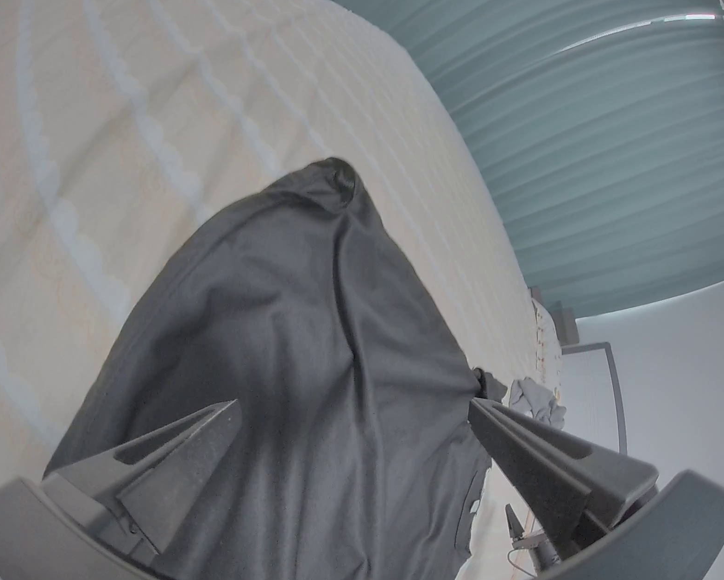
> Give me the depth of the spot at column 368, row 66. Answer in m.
Depth: 0.393 m.
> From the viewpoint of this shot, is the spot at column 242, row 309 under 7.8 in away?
yes
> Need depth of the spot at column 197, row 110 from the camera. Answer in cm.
Maybe 13.3 cm.
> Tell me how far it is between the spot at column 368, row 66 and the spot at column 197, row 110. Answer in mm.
445 mm or so.
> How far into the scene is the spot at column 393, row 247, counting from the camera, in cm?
Its depth is about 26.4 cm.
